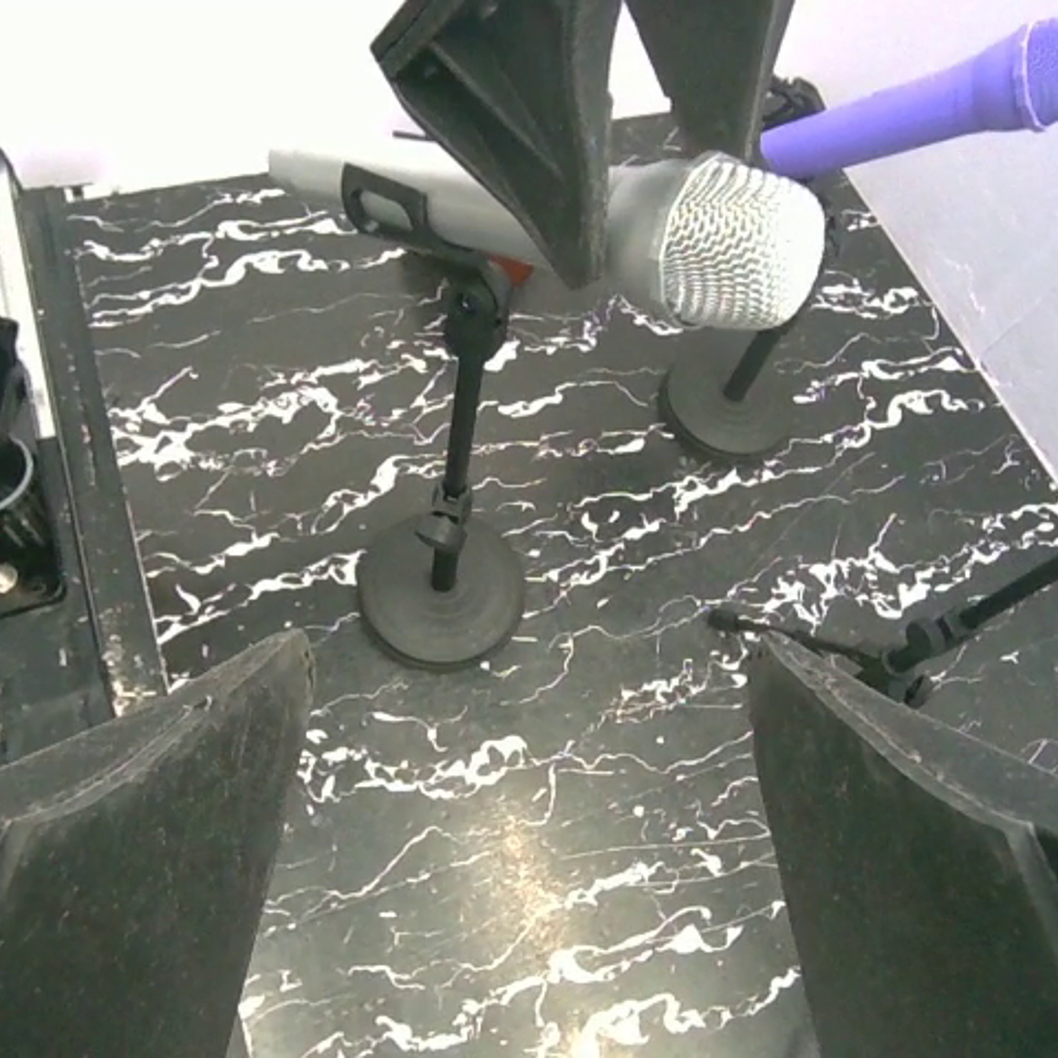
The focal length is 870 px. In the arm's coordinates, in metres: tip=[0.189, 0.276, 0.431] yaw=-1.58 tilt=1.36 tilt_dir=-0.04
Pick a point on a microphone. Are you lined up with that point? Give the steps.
Microphone: at (1050, 71)
Where the gripper would land, going straight down: (430, 898)
Error right in the image ≈ 0.252 m
Error up in the image ≈ 0.324 m
Image right, in the arm's axes = (cos(yaw), sin(yaw)) = (cos(-1.58), sin(-1.58)) = (-0.009, -1.000)
Image up, in the arm's axes = (-sin(yaw), cos(yaw)) = (1.000, -0.009)
Move = error right * image right + error up * image up = 0.252 * (-0.009, -1.000) + 0.324 * (1.000, -0.009) = (0.322, -0.255) m
Goal = tip + move = (0.189, 0.276) + (0.322, -0.255) = (0.511, 0.021) m
Distance to move = sqrt(0.322^2 + (-0.255)^2) = 0.411 m
Lined up (within 0.02 m)? 0.411 >= 0.02, so no
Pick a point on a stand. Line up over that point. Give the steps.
Stand: at (437, 578)
Where the gripper would land, going straight down: (430, 898)
Error right in the image ≈ -0.008 m
Error up in the image ≈ 0.188 m
Image right, in the arm's axes = (cos(yaw), sin(yaw)) = (cos(-1.58), sin(-1.58)) = (-0.009, -1.000)
Image up, in the arm's axes = (-sin(yaw), cos(yaw)) = (1.000, -0.009)
Move = error right * image right + error up * image up = -0.008 * (-0.009, -1.000) + 0.188 * (1.000, -0.009) = (0.188, 0.006) m
Goal = tip + move = (0.189, 0.276) + (0.188, 0.006) = (0.377, 0.282) m
Distance to move = sqrt(0.188^2 + 0.006^2) = 0.188 m
Lined up before the move (within 0.02 m)? 0.188 >= 0.02, so no
